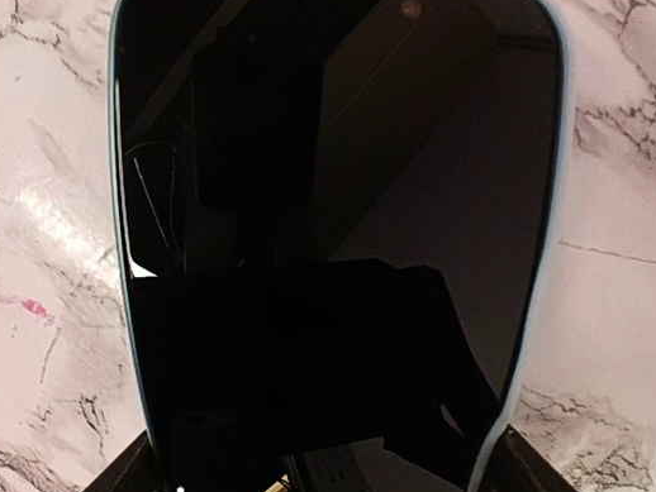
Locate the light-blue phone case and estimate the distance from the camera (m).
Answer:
(114, 186), 0.101 m

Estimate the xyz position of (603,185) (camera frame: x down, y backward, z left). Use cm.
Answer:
(-1.6, -10.3, -7.6)

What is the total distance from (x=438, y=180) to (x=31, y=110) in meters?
0.111

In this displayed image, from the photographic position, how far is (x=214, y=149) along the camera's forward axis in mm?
96

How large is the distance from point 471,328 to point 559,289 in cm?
2.8

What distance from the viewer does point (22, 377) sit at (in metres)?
0.110

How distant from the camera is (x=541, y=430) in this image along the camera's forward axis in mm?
115

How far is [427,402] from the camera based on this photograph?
0.346ft

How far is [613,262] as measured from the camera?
0.350ft

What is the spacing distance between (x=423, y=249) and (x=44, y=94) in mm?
109

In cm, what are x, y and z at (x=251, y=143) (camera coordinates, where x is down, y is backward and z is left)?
(-2.3, -9.6, 1.7)

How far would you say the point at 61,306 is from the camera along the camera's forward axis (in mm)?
107

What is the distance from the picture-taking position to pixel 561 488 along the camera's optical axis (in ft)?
0.209

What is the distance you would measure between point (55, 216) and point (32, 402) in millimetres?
63

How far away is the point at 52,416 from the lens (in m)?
0.112
